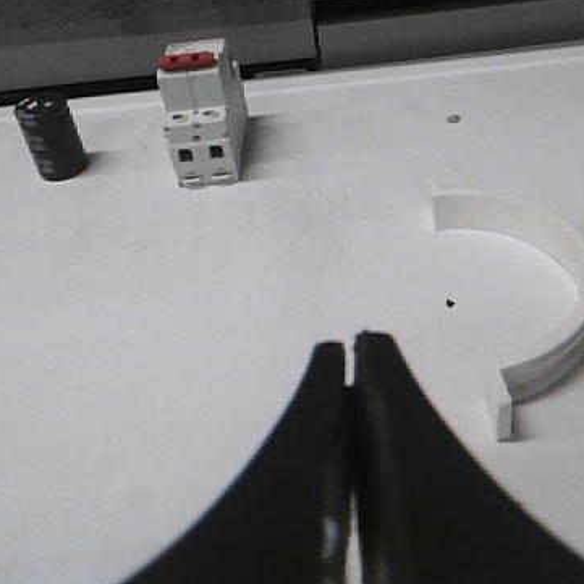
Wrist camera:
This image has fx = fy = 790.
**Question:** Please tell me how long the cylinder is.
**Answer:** about 5.3cm

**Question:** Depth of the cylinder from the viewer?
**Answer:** about 46.2cm

